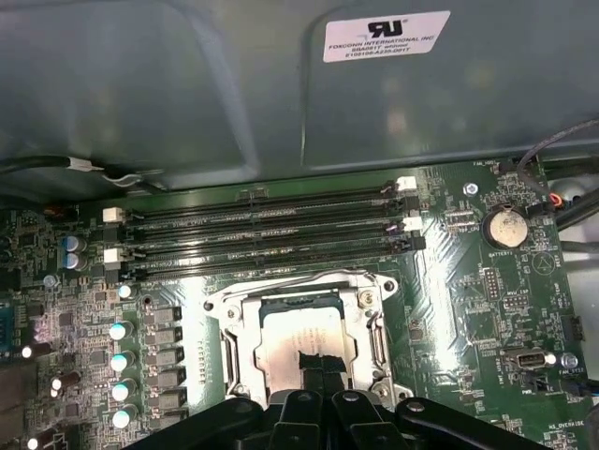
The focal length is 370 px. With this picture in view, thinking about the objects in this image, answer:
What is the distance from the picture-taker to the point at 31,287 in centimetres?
19.6

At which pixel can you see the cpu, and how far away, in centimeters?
[295,341], 18.5 centimeters

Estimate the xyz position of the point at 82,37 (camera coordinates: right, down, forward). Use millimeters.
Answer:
(-51, -46, 87)

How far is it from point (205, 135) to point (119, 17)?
68 millimetres

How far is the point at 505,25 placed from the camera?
0.316 ft

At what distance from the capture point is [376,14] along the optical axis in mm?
88

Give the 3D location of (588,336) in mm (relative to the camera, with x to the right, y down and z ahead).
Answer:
(164, 60, 207)

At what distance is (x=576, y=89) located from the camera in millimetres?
137

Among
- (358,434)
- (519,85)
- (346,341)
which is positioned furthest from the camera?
(346,341)

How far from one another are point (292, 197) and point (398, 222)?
0.057m

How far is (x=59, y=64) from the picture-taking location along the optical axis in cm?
9.6

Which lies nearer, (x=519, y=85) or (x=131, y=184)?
(x=519, y=85)

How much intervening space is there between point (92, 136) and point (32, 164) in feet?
0.099

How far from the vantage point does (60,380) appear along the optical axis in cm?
17.8

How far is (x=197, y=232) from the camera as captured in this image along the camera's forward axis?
199mm

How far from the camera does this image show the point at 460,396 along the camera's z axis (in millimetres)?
189

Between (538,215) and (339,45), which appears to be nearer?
(339,45)

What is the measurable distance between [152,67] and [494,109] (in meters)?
0.128
